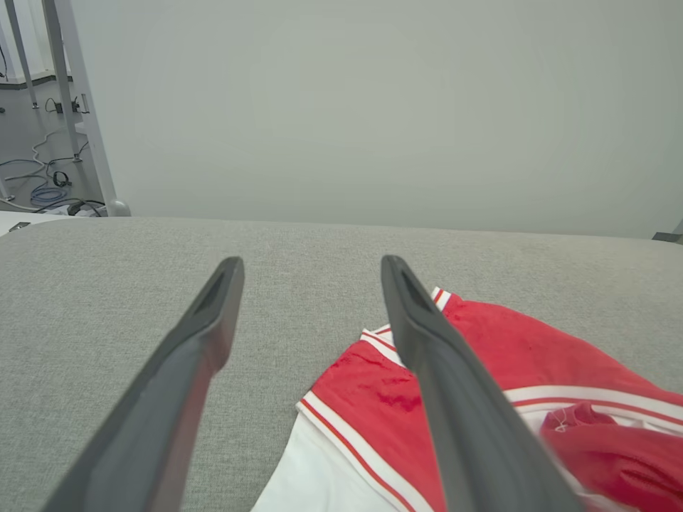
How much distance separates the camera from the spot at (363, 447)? 23.2 centimeters.
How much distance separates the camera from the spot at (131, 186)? 65.7 centimeters.
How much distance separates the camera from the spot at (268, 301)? 32.6 centimeters.
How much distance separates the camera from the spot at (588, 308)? 39.7 centimeters.
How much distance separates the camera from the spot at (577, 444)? 22.3 centimeters.
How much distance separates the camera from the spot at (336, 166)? 65.6 centimeters.
